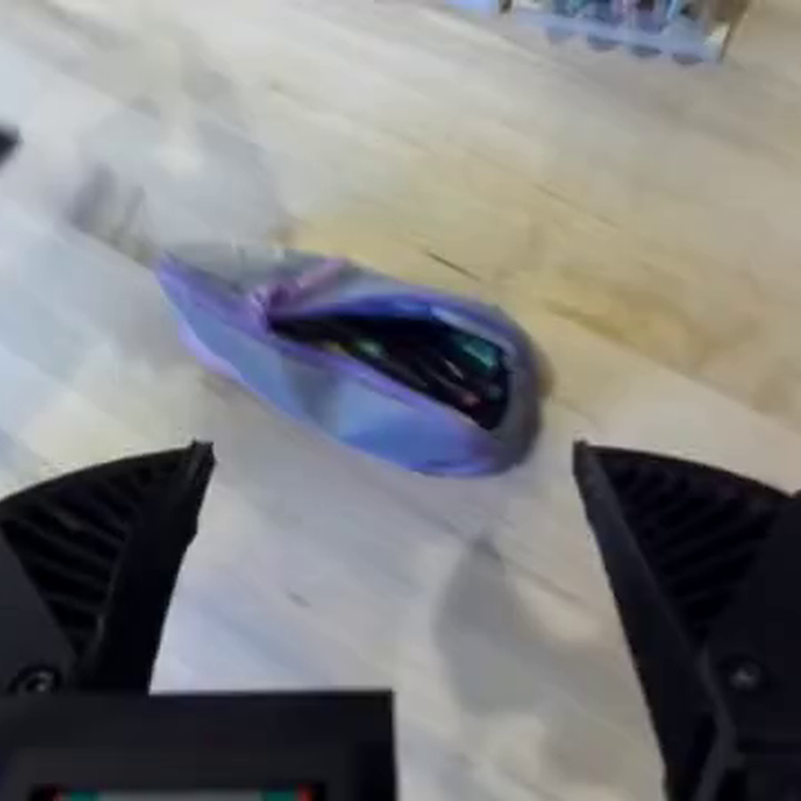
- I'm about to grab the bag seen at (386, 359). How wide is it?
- My estimate is 85 mm.
